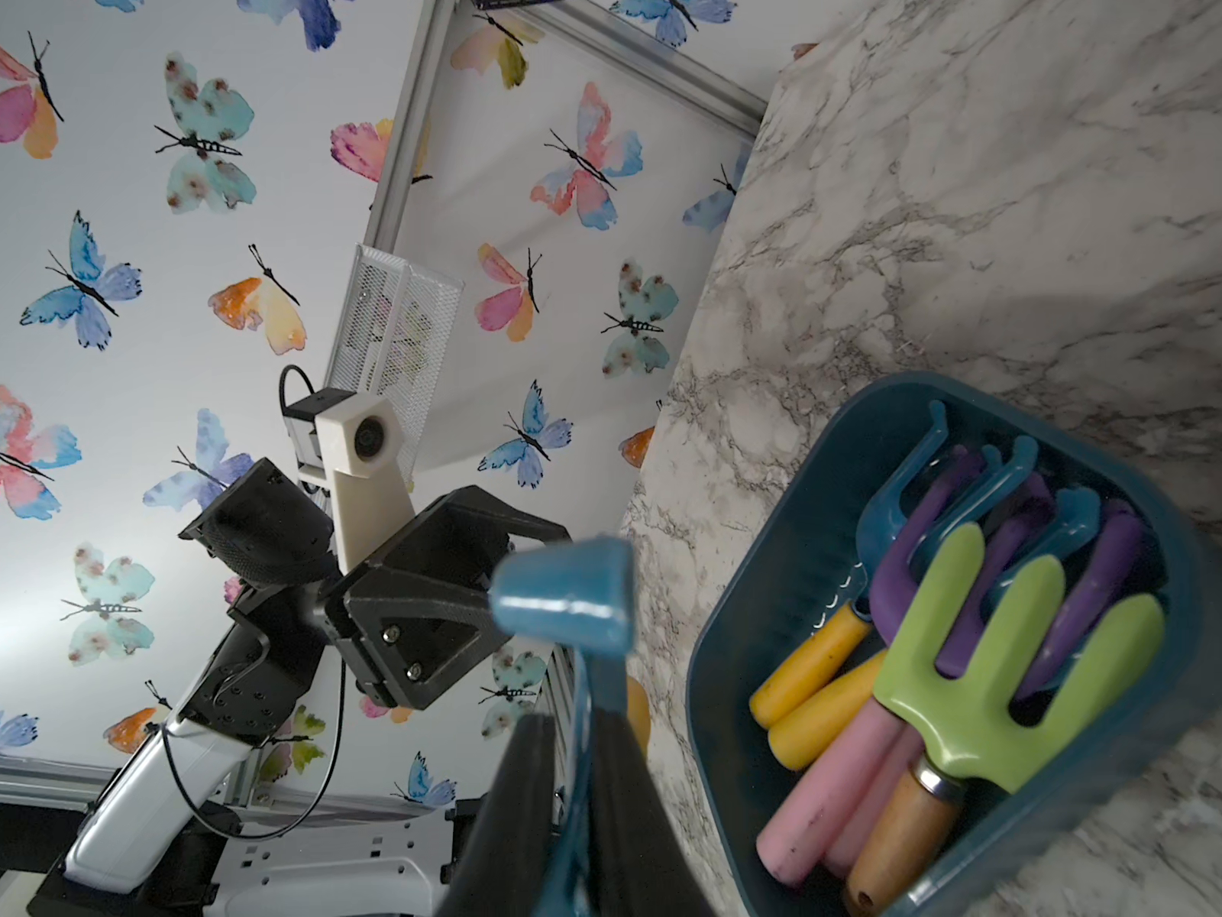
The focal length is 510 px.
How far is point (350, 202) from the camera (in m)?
0.623
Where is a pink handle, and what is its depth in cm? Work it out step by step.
Location: (816, 810)
Endpoints: (770, 872), (890, 713)
Size in pixels = √((890 − 770)² + (872 − 713)²) = 199 px
Real size ≈ 9.8 cm
Depth = focal length × real size ÷ size in pixels = 510 × 9.8 ÷ 199 = 25.1 cm
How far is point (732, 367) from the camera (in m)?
0.517
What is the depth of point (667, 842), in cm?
6.4
